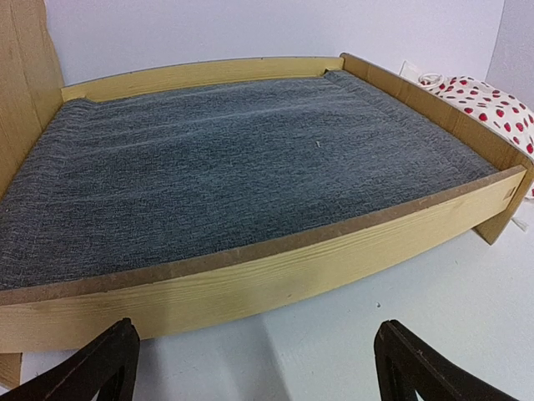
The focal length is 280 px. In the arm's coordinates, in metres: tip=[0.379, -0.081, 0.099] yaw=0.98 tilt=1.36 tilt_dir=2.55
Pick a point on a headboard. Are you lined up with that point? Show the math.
Headboard: at (30, 73)
Spot straight below the gripper: (254, 397)
Offset right in the picture ~ -0.273 m
Offset up in the picture ~ 0.232 m
Picture right, in the arm's axes = (cos(yaw), sin(yaw)) = (cos(0.98), sin(0.98)) = (0.557, 0.830)
Picture up, in the arm's axes = (-sin(yaw), cos(yaw)) = (-0.830, 0.557)
Move = offset right * picture right + offset up * picture up = -0.273 * (0.557, 0.830) + 0.232 * (-0.830, 0.557) = (-0.345, -0.097) m
Goal = tip + move = (0.379, -0.081) + (-0.345, -0.097) = (0.034, -0.178) m
Length of the move = sqrt((-0.345)**2 + (-0.097)**2) = 0.358 m
Lined up (within 0.02 m)? 0.358 >= 0.02, so no
